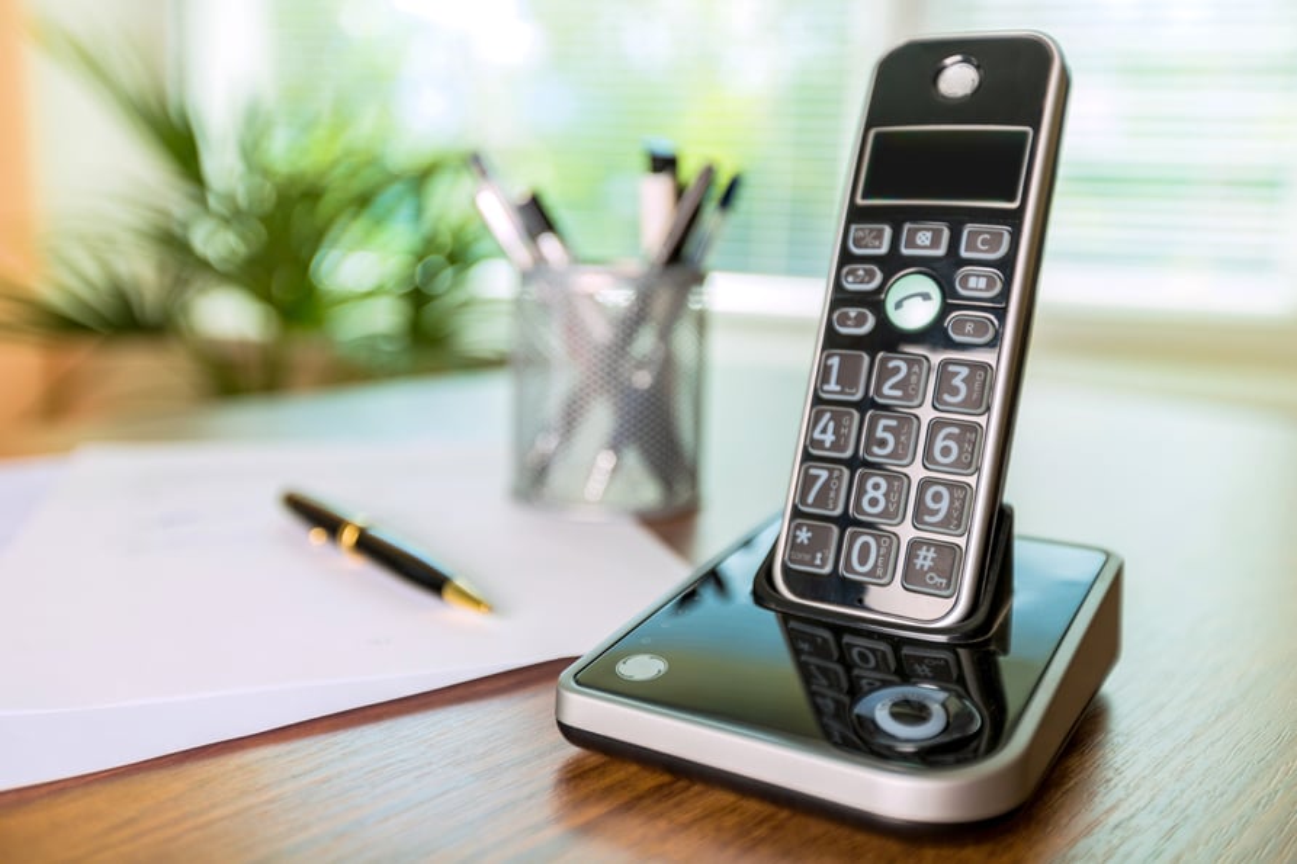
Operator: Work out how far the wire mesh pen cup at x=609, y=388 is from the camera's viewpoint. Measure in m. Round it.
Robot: Roughly 0.65m
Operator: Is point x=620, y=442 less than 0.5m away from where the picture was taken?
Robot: No
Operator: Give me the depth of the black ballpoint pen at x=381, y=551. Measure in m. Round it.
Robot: Roughly 0.56m
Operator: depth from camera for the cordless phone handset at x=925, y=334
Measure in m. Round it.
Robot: Roughly 0.49m
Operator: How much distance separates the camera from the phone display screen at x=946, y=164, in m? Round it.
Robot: Roughly 0.50m
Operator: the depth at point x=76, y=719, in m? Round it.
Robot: Roughly 0.44m
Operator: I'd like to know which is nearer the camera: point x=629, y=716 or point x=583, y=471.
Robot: Point x=629, y=716
